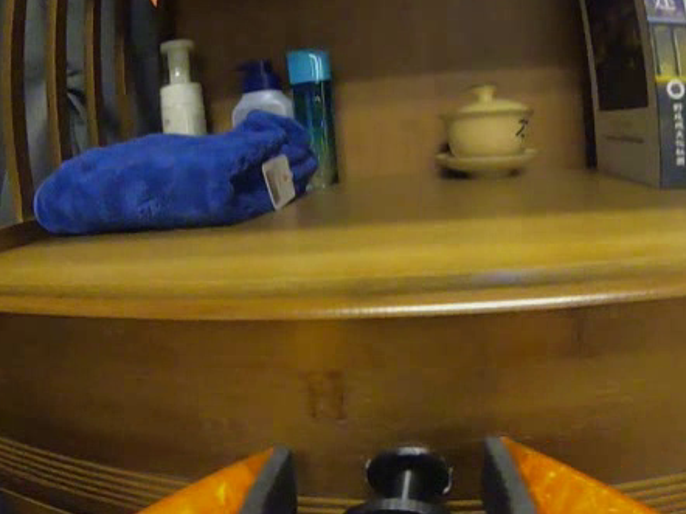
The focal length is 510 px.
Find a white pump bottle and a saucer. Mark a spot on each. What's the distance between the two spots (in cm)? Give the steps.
White pump bottle: at (182, 89), depth ≈ 47.6 cm
Saucer: at (488, 168), depth ≈ 42.6 cm
Gap across the image ≈ 32.0 cm
Depth gap = 47.6 - 42.6 = 5.0 cm
Straight-line distance = √(gap across the image² + depth gap²) = √(32.0² + 5.0²) = 32.4 cm
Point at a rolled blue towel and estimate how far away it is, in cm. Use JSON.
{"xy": [169, 179], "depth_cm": 28.7}
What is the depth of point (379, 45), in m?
0.502
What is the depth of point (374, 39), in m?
0.501
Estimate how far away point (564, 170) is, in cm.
47.9
